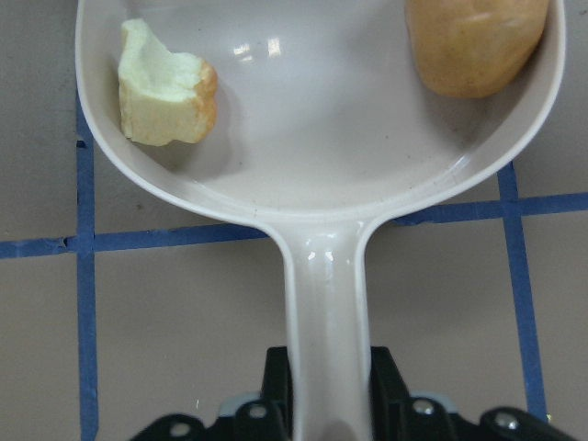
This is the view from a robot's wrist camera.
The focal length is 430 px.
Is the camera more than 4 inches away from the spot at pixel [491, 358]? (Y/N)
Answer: Y
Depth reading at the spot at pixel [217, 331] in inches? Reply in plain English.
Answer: I'd estimate 9.2 inches.
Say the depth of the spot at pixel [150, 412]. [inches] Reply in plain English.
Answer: 9.0 inches, roughly.
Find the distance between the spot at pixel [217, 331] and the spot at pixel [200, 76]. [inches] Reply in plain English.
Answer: Estimated: 5.3 inches.
